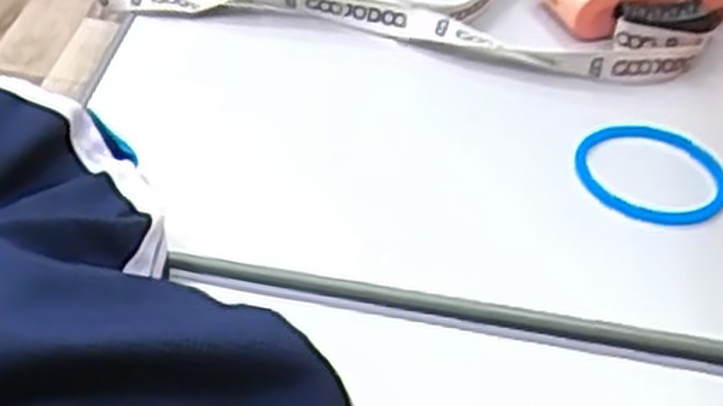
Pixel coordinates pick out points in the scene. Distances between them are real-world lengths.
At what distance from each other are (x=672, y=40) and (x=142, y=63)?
0.24 meters

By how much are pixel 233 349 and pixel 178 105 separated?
309 mm

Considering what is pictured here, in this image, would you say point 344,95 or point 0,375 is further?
point 344,95

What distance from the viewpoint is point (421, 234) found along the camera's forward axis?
0.56m

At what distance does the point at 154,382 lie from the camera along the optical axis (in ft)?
0.77

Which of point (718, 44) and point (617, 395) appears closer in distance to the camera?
point (617, 395)

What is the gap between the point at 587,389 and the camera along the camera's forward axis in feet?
1.13

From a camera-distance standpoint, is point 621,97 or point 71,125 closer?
point 71,125

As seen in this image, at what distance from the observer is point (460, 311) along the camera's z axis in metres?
0.34

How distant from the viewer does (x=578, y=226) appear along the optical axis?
515 mm

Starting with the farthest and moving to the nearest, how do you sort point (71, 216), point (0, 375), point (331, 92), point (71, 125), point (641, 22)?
1. point (331, 92)
2. point (641, 22)
3. point (71, 125)
4. point (71, 216)
5. point (0, 375)

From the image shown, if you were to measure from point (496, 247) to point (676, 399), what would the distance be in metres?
0.21

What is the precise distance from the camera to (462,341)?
34.1 cm

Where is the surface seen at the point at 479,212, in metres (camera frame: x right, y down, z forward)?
(0.060, 0.004, 0.535)

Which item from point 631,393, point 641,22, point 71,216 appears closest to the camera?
point 71,216

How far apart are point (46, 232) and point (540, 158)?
290mm

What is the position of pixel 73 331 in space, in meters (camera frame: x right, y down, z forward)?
(-0.066, 0.030, 0.232)

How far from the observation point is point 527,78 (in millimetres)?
456

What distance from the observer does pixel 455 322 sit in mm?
338

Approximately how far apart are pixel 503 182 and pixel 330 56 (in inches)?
4.38

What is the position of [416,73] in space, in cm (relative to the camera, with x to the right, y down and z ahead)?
(2.5, -5.9, 46.8)

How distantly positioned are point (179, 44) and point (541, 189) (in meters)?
0.19

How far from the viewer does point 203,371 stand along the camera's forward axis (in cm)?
23.6
